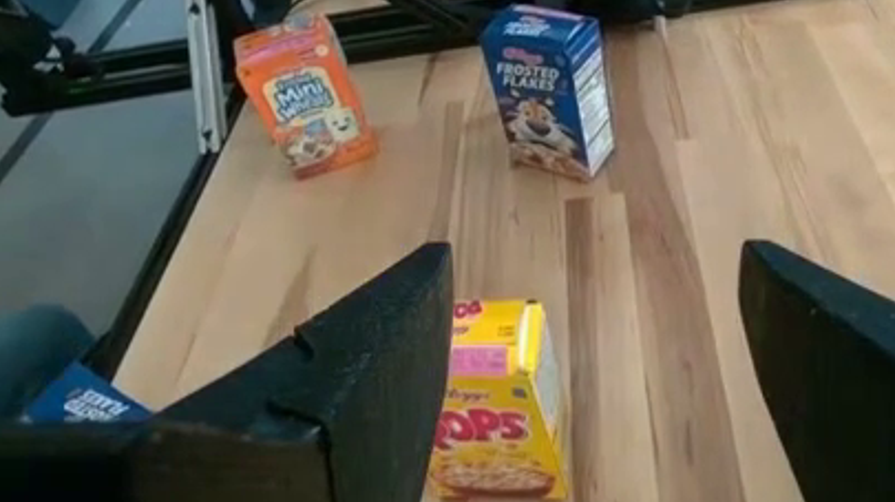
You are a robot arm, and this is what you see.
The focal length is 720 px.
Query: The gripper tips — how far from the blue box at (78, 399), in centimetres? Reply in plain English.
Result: The gap between the jaw tips and the blue box at (78, 399) is about 32.7 centimetres.
